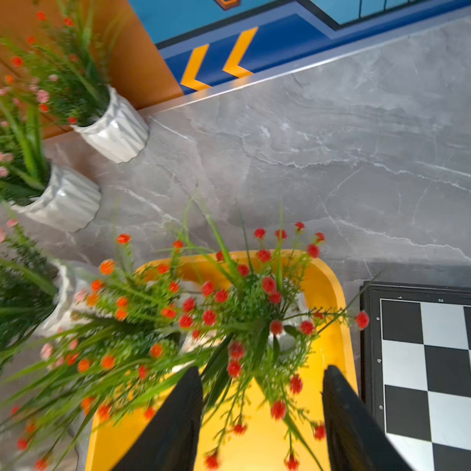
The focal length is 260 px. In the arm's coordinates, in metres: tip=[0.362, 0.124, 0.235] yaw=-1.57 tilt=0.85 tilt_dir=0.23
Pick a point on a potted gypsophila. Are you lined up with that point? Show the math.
Potted gypsophila: pixel (64, 66)
Where the gripper would land if lowered straight down: (296, 361)
Error right in the image ≈ -0.283 m
Error up in the image ≈ 0.312 m
Image right, in the arm's axes = (cos(yaw), sin(yaw)) = (cos(-1.57), sin(-1.57)) = (0.001, -1.000)
Image up, in the arm's axes = (-sin(yaw), cos(yaw)) = (1.000, 0.001)
Move = error right * image right + error up * image up = -0.283 * (0.001, -1.000) + 0.312 * (1.000, 0.001) = (0.312, 0.283) m
Target = tip + move = (0.362, 0.124) + (0.312, 0.283) = (0.674, 0.407) m
Length of the move = sqrt(0.312^2 + 0.283^2) = 0.421 m
Lined up (within 0.02 m)? 0.421 >= 0.02, so no
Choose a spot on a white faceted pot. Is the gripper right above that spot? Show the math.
White faceted pot: pixel (117, 134)
Where the gripper would land if lowered straight down: (296, 361)
Error right in the image ≈ -0.286 m
Error up in the image ≈ 0.291 m
Image right, in the arm's axes = (cos(yaw), sin(yaw)) = (cos(-1.57), sin(-1.57)) = (0.001, -1.000)
Image up, in the arm's axes = (-sin(yaw), cos(yaw)) = (1.000, 0.001)
Move = error right * image right + error up * image up = -0.286 * (0.001, -1.000) + 0.291 * (1.000, 0.001) = (0.291, 0.286) m
Target = tip + move = (0.362, 0.124) + (0.291, 0.286) = (0.653, 0.410) m
Length of the move = sqrt(0.291^2 + 0.286^2) = 0.408 m
Lined up (within 0.02 m)? 0.408 >= 0.02, so no
